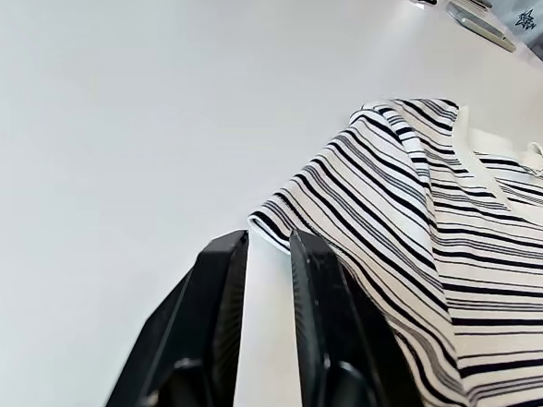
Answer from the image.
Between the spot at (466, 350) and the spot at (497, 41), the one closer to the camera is the spot at (466, 350).
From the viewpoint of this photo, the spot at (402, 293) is 0.138 metres away.
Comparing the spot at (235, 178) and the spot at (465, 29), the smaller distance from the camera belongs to the spot at (235, 178).
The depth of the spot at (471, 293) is 0.158 metres.
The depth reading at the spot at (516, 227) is 0.207 metres.
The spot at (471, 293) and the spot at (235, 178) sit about 0.154 metres from each other.
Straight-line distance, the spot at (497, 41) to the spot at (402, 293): 0.659 metres.
